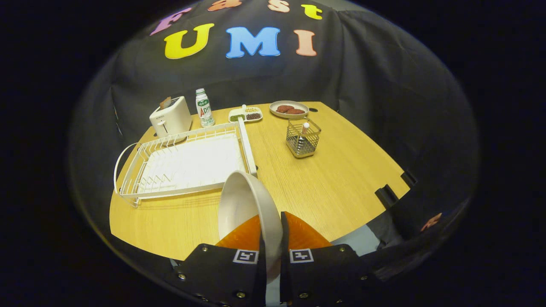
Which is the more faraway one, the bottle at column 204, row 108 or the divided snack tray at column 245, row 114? The divided snack tray
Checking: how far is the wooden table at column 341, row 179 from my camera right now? Around 31.7 centimetres
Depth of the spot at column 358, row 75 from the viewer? Around 72.5 centimetres
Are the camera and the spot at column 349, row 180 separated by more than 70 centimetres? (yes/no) No
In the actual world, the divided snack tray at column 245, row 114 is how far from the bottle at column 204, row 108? Around 19.4 centimetres
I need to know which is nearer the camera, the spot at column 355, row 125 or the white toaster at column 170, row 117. The white toaster at column 170, row 117
